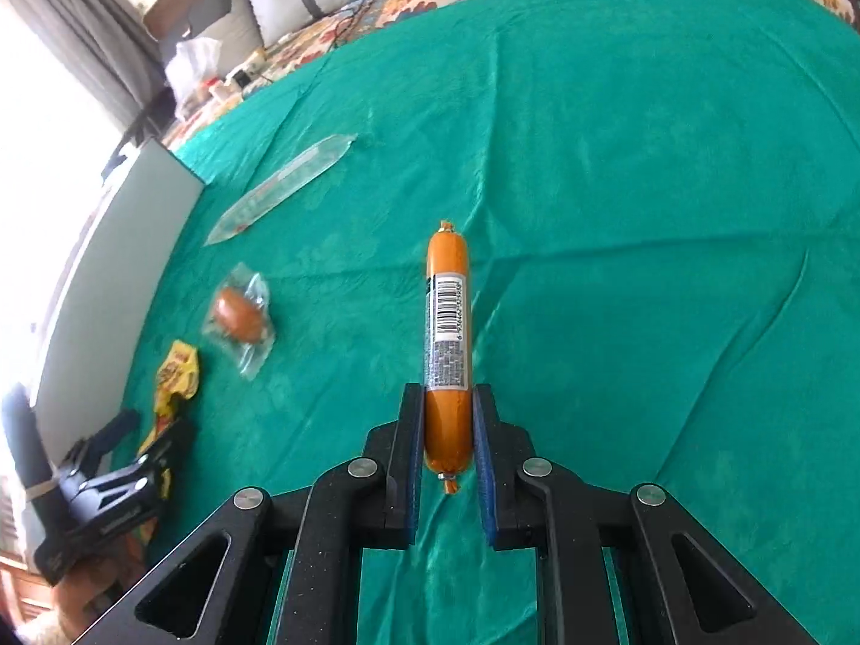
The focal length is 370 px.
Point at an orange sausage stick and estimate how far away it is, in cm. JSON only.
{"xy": [449, 446], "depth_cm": 10.2}
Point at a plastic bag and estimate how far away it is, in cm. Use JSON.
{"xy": [247, 337], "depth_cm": 19.5}
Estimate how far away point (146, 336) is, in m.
0.28
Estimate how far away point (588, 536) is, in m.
0.05
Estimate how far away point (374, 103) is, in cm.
27.7
